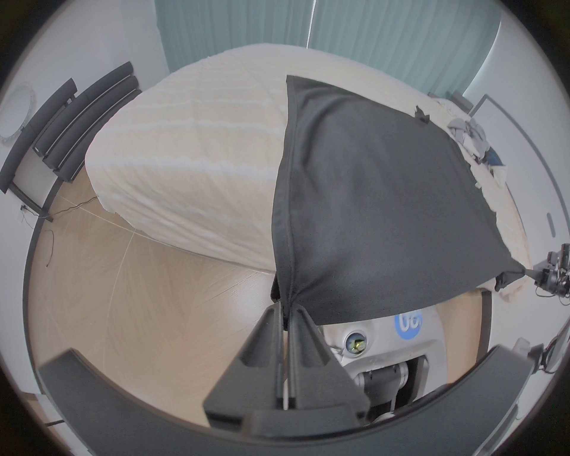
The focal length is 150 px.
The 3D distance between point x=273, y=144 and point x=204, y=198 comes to 115mm.
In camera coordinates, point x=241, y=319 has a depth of 472mm.
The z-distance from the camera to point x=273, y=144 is 183mm.
